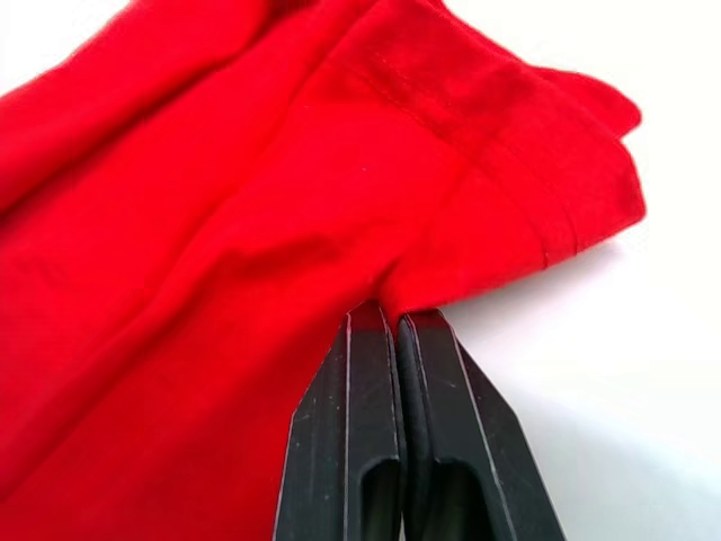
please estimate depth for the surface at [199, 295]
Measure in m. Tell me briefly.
The surface at [199, 295] sits 0.098 m from the camera.

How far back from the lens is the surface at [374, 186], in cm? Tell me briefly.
The camera sees the surface at [374, 186] at a depth of 9.9 cm.

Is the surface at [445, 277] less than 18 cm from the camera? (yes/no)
Yes

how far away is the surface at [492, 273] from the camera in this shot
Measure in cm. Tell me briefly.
The camera is separated from the surface at [492, 273] by 8.6 cm.

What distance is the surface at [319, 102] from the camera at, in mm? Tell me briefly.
Relative to the camera, the surface at [319, 102] sits at a depth of 110 mm.

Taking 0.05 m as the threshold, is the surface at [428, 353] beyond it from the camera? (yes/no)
Yes

